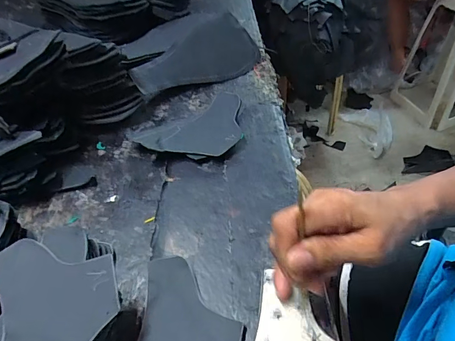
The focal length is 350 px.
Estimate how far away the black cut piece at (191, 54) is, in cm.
53.5
